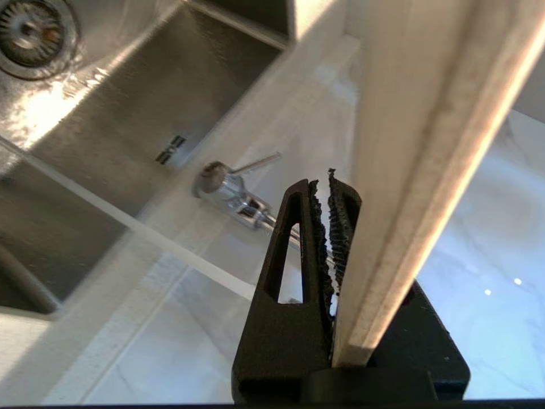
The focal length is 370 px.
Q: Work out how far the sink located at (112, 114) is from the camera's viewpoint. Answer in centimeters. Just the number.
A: 54.7
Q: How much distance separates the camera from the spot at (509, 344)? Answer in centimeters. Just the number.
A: 47.7
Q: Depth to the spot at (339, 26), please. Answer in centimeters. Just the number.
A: 67.3
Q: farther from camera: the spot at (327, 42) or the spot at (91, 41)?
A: spot at (327, 42)
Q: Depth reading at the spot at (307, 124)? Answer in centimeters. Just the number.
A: 63.9
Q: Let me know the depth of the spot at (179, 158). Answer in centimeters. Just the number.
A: 51.7
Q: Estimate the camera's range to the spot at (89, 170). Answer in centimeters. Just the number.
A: 51.6
